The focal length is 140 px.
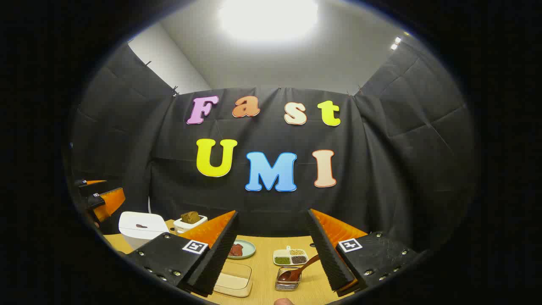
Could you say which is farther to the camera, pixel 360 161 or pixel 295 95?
pixel 295 95

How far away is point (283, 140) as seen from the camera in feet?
3.31

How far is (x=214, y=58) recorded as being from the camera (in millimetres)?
1583

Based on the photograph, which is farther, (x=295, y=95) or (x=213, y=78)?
(x=213, y=78)

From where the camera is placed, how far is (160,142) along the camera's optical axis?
91.0 centimetres

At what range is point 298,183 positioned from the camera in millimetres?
922

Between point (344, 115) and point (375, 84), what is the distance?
0.49 meters

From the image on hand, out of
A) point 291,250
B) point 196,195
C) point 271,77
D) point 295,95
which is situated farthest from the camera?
point 271,77

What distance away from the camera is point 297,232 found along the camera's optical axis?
0.82 meters

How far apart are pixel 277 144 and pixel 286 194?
41.2cm

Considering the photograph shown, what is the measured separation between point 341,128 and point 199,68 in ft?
8.62

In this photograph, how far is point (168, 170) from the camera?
870mm

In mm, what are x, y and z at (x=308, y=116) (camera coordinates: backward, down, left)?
(-1072, -366, -305)

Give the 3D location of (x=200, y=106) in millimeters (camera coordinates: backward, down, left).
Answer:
(-1054, -498, 661)

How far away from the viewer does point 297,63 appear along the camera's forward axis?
162.5 centimetres

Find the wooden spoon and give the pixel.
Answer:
[301, 267]

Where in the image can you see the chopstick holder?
[288,284]

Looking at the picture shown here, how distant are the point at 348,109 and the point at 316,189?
2.877ft

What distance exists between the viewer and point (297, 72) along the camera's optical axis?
1.82m
